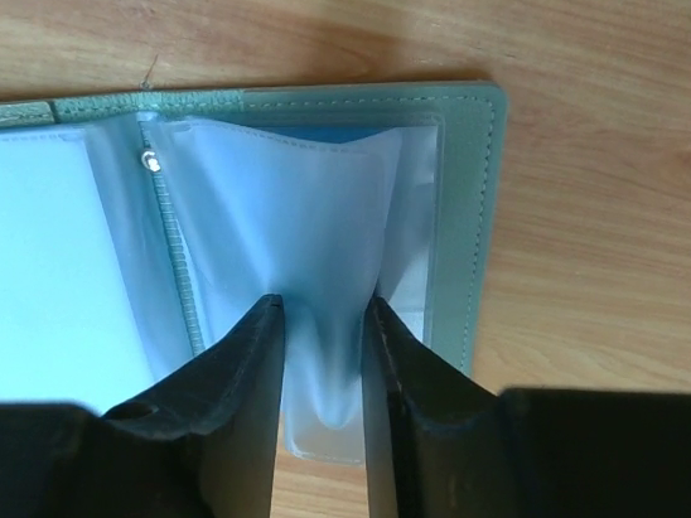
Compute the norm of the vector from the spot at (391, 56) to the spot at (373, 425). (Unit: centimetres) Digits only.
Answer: 7.9
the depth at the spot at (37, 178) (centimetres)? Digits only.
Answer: 12.1
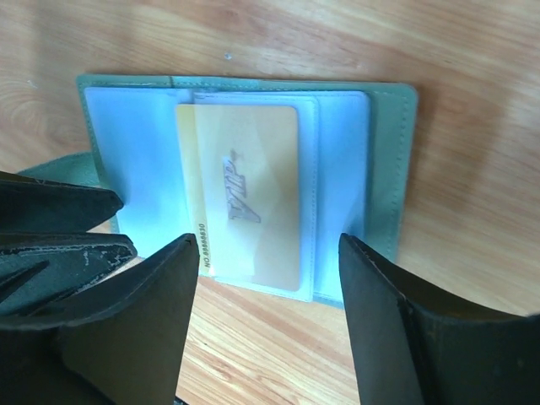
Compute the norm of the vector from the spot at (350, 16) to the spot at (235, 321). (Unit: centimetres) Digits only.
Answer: 16.7
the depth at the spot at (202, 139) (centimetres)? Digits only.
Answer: 15.4
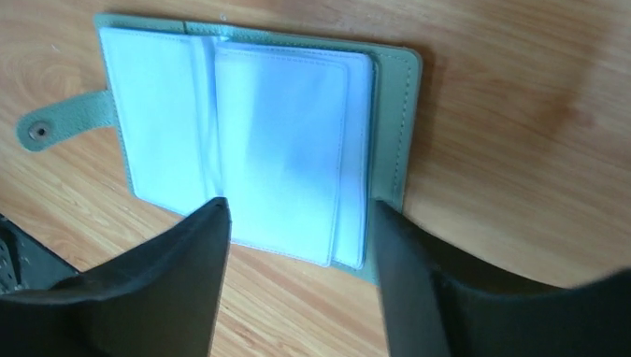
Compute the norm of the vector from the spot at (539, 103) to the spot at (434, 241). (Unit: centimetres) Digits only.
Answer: 6.0
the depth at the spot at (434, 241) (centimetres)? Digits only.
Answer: 10.1
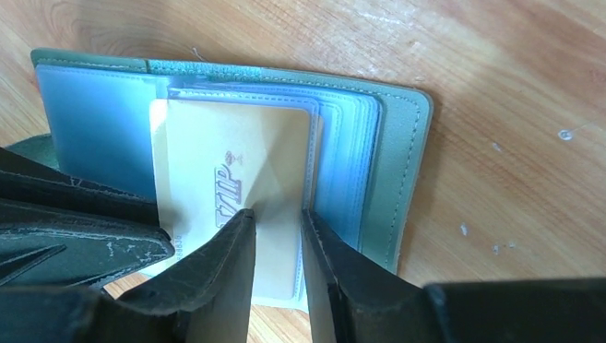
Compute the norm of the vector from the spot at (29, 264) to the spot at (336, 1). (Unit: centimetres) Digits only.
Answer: 13.4
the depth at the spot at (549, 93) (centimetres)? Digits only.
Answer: 10.5
